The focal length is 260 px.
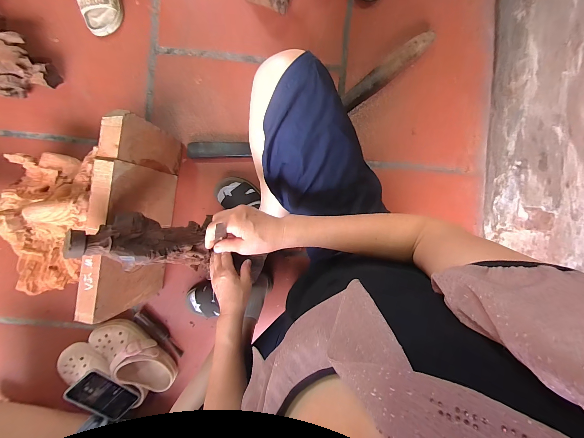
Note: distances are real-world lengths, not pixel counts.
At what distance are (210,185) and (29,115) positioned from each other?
1.719ft

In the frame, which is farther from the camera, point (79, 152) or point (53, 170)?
point (79, 152)

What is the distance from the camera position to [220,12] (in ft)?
2.26

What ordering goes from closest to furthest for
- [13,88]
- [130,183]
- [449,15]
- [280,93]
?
[280,93]
[130,183]
[13,88]
[449,15]

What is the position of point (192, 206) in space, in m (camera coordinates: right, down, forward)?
(-0.280, -0.034, 0.720)

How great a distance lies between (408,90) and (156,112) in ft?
2.26

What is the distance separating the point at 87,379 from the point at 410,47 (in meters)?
1.15

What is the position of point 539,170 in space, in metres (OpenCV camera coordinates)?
(0.598, -0.117, 0.617)

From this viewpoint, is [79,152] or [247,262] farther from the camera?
[79,152]

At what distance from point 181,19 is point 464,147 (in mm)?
852

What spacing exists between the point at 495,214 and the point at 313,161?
603 mm

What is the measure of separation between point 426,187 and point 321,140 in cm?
49.3

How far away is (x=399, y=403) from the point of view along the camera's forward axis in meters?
0.13

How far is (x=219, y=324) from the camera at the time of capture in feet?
1.53

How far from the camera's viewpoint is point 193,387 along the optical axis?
1.616 ft

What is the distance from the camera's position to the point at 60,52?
2.187 ft

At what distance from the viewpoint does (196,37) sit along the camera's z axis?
69.0 centimetres

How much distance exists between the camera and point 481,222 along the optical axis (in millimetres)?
718

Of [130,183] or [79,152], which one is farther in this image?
[79,152]

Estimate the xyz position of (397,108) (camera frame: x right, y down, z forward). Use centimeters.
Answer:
(29.1, -30.5, 70.5)

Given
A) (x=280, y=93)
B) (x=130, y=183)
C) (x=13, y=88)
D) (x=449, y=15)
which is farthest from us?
(x=449, y=15)

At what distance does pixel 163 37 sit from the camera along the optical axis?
26.80 inches

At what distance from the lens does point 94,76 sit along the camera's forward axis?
72.9cm
